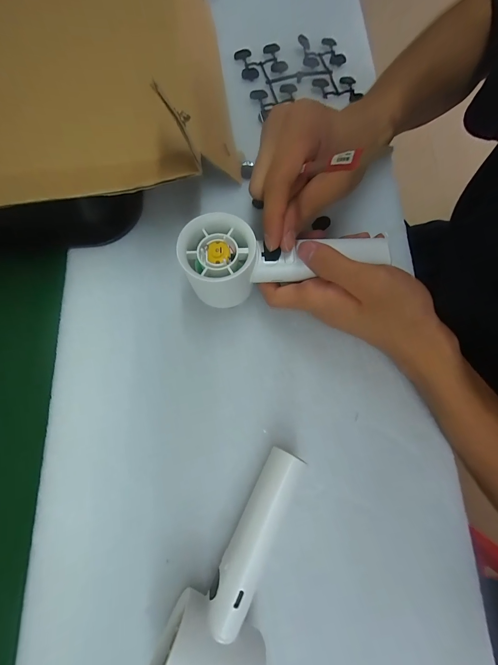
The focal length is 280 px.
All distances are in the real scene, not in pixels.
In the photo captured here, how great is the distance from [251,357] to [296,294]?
0.224 ft

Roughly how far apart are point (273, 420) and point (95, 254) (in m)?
0.212

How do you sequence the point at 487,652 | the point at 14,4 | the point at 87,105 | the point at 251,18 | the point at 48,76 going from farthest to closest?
the point at 251,18 → the point at 87,105 → the point at 48,76 → the point at 14,4 → the point at 487,652

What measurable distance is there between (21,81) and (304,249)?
46.7 cm

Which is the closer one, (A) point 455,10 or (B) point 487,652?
(B) point 487,652

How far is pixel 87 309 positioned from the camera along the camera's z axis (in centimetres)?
23.9

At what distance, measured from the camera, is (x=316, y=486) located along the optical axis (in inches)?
8.93

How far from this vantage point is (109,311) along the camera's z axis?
24.2 centimetres

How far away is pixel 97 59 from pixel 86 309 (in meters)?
0.384

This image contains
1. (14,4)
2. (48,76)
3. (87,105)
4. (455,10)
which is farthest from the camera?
(87,105)

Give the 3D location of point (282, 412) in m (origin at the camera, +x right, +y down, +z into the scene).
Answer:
(0.027, 0.066, 0.229)

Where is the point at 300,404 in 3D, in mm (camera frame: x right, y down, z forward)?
(43, 60, 232)

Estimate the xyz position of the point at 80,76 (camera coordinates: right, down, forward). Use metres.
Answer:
(-0.234, -0.353, 0.383)

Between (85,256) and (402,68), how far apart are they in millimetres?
317

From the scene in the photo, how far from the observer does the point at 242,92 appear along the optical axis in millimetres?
305

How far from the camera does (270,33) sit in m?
0.650

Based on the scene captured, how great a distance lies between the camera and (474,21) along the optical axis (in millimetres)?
243

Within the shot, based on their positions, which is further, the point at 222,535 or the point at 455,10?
the point at 455,10

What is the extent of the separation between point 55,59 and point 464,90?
48.6cm

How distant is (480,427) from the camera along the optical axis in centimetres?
20.1

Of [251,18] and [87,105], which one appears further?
[251,18]

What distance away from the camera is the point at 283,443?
0.224m

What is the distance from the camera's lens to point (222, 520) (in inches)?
8.02
